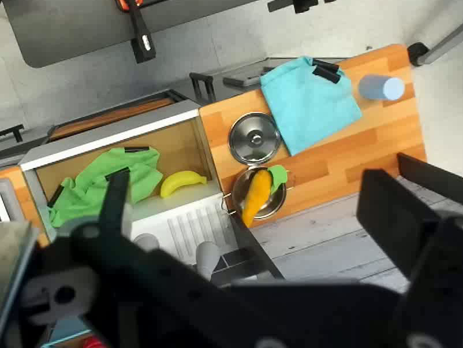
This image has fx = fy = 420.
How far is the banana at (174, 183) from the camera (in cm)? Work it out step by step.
Physical size ≈ 8.6 cm
Edge pixels: (160, 189), (200, 174)
Size in pixels = √((200 − 160)² + (189 − 174)²) = 43 px
Distance from the camera = focal length × physical size / size in pixels = 420 × 8.6 / 43 = 84.0 cm
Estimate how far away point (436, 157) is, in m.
1.494
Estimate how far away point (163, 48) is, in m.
1.316
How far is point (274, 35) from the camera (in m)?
1.347
